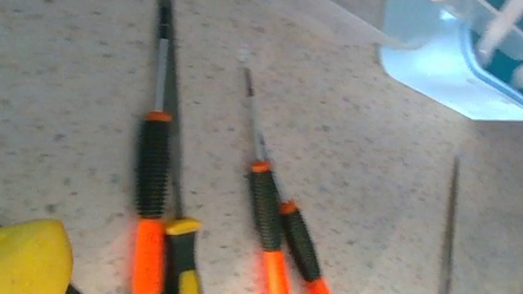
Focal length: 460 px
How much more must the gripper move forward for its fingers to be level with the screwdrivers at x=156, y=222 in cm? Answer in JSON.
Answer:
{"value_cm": 8.2}
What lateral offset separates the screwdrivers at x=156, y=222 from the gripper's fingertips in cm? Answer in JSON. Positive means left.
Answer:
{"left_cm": 6.2}
